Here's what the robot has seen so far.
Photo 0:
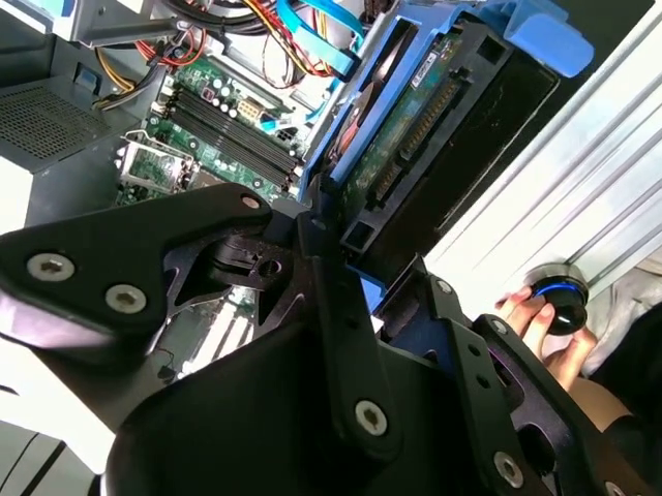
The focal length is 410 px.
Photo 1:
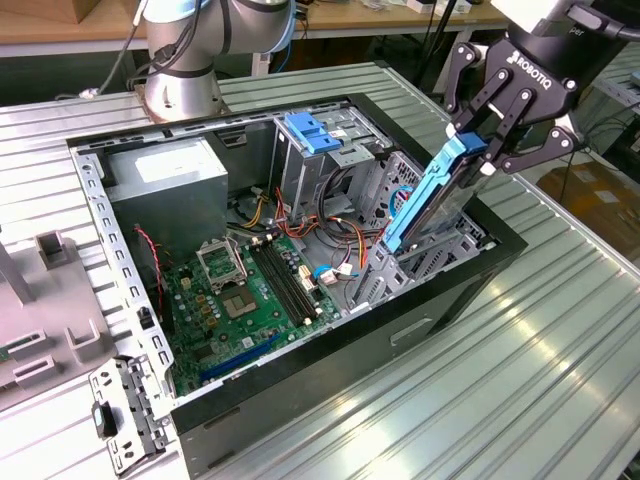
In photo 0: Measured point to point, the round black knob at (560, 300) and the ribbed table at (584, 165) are 137 millimetres apart.
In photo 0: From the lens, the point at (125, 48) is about 381 millimetres away.
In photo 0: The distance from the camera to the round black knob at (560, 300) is 418 millimetres.
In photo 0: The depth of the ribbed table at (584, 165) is 391 millimetres.
